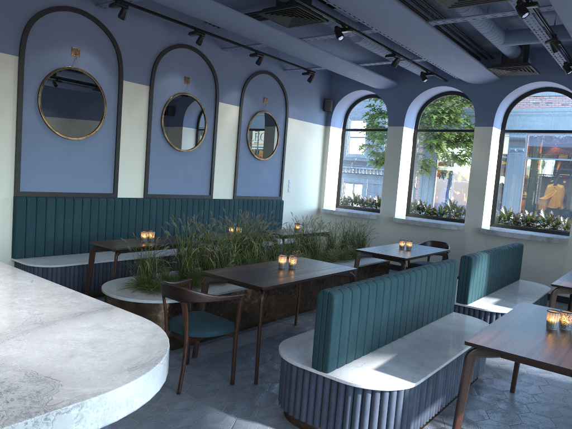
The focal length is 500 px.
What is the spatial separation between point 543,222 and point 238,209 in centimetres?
507

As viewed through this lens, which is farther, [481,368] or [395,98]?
[395,98]

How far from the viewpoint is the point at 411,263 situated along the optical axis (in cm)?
737

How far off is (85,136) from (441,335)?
4.69m

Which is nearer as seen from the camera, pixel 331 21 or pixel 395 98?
pixel 331 21

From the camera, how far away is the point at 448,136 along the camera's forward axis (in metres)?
9.15

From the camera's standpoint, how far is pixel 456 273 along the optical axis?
4.65 m

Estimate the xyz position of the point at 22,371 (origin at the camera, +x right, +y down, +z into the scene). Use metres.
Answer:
(-0.65, 0.38, 1.21)

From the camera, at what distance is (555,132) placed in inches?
317

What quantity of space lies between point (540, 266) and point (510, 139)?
2.22m

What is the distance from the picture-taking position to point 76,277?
221 inches

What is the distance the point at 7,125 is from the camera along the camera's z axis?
5.40 metres

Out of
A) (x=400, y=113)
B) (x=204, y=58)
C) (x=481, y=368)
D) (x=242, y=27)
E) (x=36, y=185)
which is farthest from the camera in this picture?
(x=400, y=113)

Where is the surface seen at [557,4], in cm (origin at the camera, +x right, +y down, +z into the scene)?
(257, -198, 469)

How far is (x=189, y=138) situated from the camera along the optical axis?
24.3 ft

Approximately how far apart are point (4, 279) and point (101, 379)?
3.74ft

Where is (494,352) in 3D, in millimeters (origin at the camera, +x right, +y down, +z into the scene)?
(1157, 766, 2754)

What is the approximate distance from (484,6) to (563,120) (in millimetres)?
2928

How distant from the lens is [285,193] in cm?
939

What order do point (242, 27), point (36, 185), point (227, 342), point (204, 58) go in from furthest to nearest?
1. point (204, 58)
2. point (242, 27)
3. point (36, 185)
4. point (227, 342)

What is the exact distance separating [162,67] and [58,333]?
6.00 m

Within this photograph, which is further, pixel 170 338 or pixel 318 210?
pixel 318 210

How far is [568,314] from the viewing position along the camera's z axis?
3235mm
